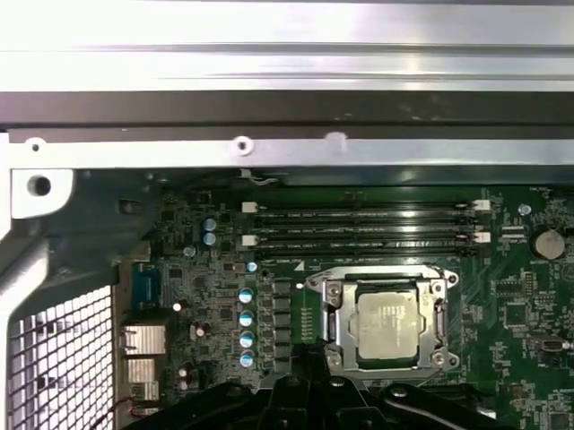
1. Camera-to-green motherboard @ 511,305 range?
Roughly 9.6 inches.
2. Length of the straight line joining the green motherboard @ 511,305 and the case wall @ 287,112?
Roughly 9.3 inches.
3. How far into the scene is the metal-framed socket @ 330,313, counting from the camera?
Roughly 9.3 inches.
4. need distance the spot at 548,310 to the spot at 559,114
Roughly 8.4 inches.
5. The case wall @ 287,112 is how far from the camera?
Roughly 3.4 inches.
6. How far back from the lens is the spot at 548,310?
Roughly 9.6 inches.
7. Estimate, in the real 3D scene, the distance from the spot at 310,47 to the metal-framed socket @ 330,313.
Roughly 7.5 inches.
